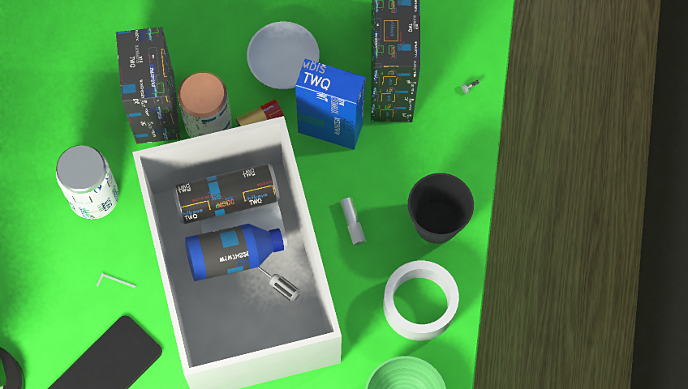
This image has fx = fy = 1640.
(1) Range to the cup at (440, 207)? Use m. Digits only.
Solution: 2.27
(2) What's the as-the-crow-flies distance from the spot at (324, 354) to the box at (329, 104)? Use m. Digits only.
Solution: 0.33
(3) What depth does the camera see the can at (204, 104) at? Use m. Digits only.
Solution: 2.18
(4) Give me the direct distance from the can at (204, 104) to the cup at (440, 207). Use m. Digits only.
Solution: 0.36
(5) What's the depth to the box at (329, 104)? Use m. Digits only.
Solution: 2.15
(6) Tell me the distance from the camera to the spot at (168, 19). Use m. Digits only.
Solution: 2.35
